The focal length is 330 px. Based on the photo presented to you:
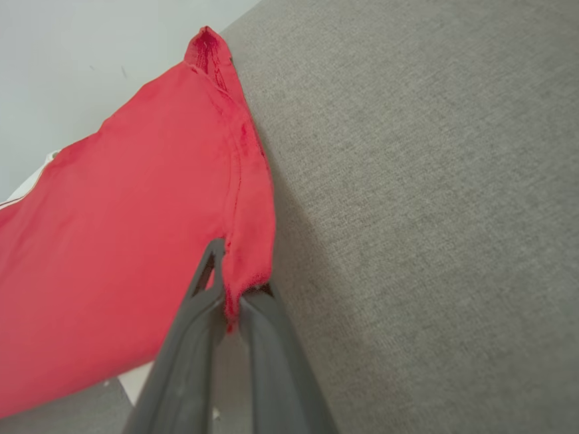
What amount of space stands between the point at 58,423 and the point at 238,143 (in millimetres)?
209

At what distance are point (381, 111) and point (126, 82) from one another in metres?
0.49

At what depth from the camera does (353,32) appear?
22.1 cm

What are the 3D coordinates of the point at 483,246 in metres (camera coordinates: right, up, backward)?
(0.069, -0.011, -0.126)

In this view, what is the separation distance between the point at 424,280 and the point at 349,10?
0.20 m

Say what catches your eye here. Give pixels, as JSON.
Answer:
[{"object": "red fabric", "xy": [250, 241]}]

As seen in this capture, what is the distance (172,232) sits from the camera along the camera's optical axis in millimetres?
193

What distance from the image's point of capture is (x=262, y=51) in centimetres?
26.5

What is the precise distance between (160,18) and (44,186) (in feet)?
1.02

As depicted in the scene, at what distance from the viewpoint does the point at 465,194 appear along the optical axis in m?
0.14

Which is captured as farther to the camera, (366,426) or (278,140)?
(278,140)

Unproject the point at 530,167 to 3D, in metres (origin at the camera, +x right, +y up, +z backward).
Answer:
(0.089, 0.018, -0.133)

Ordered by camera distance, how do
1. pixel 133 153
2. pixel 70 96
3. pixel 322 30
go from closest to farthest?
pixel 322 30 → pixel 133 153 → pixel 70 96

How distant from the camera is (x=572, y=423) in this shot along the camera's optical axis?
0.10m

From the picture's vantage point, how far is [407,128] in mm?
164

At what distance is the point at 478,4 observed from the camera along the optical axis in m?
0.19

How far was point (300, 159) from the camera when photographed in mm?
182

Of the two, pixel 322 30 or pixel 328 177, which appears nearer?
pixel 328 177
